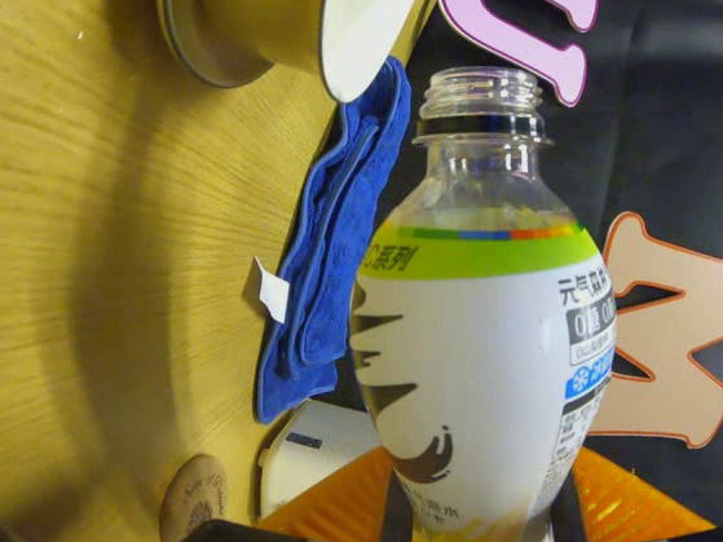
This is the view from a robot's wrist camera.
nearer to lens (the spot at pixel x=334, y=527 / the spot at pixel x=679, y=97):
the spot at pixel x=334, y=527
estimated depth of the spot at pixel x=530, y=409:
7 centimeters
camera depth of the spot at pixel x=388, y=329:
8 centimeters
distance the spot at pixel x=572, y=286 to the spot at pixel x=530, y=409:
3 centimeters
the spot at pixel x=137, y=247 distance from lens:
15 centimeters
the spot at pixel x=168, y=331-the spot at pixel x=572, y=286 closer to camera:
the spot at pixel x=572, y=286
